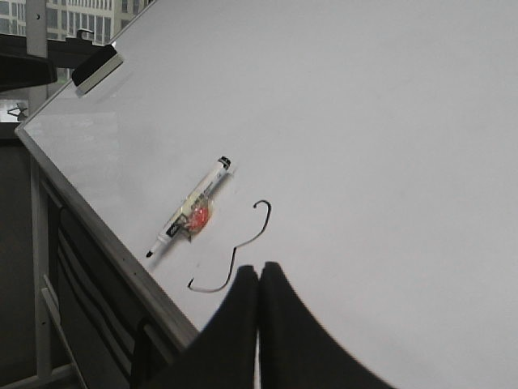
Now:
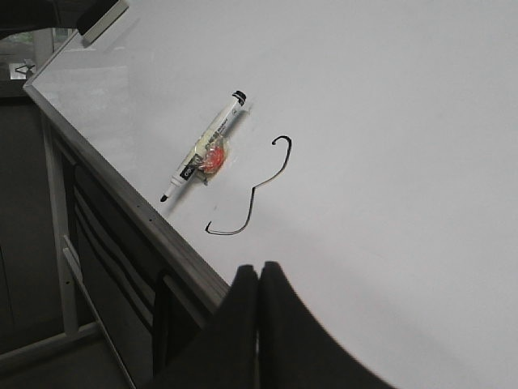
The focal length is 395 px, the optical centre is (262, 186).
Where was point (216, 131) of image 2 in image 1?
[202, 193]
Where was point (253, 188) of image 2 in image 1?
[234, 248]
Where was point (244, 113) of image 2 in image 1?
[228, 175]
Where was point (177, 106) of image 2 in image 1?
[166, 163]
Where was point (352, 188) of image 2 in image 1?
[322, 255]
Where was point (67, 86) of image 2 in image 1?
[59, 133]
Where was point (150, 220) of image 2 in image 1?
[135, 273]
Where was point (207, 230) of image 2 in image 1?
[189, 287]
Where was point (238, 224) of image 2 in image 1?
[219, 282]
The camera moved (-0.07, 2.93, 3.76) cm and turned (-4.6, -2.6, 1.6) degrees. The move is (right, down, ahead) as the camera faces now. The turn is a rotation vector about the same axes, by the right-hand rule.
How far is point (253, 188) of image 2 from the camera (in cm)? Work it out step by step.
In image 1: (234, 248)
Lens distortion: small
Without the rotation = (234, 248) rotated by (4.6, 2.6, -1.6) degrees = (253, 216)
Parallax in y = 216 - 188 = 28 px
Pixels from centre = 216 - 186 = 30 px
Depth = (focal length * move down - pixels from centre * move ahead) / parallax = (395 * 2.93 - 30 * 3.76) / 28 = (1157.35 - 112.8) / 28 = 1044.55 / 28 = 37.3 cm
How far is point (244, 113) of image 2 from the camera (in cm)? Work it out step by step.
In image 1: (228, 175)
Lens distortion: small
Without the rotation = (228, 175) rotated by (4.6, 2.6, -1.6) degrees = (245, 144)
Parallax in y = 144 - 113 = 31 px
Pixels from centre = 144 - 186 = -42 px
Depth = (focal length * move down - pixels from centre * move ahead) / parallax = (395 * 2.93 - (-42) * 3.76) / 31 = (1157.35 - (-157.92)) / 31 = 1315.27 / 31 = 42.4 cm
